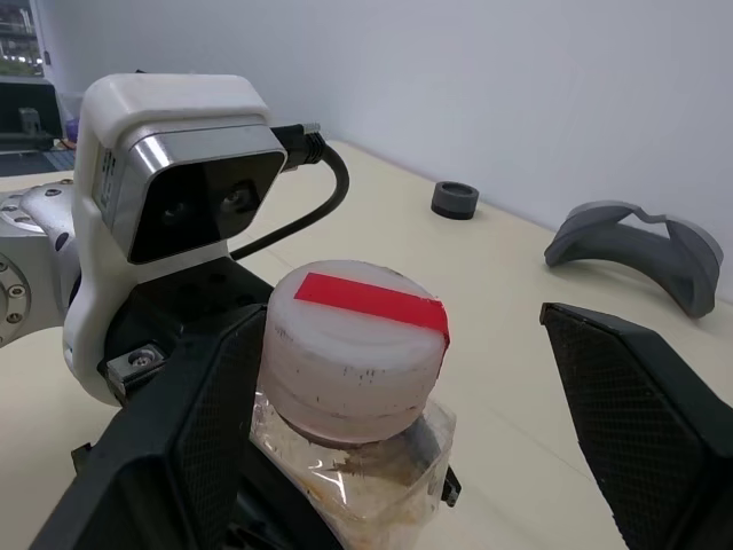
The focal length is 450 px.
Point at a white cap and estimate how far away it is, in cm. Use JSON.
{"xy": [347, 375], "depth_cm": 9.3}
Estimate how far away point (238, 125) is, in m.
0.121
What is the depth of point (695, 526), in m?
0.061
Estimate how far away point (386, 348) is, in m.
0.096
